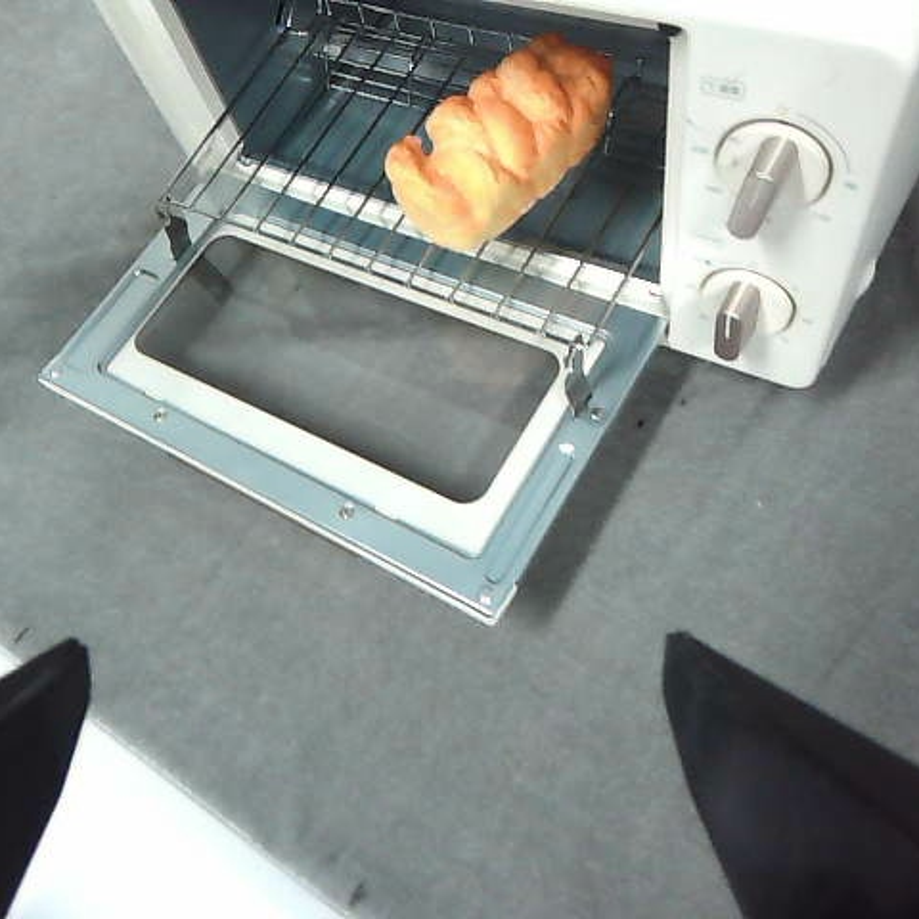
What width must the gripper clear to close on the bread at (506, 138)? I need it in cm. Round it.
~5 centimeters
Measure the bread at (506, 138) for me, longest side. I need it in cm. Round it.
~11 centimeters
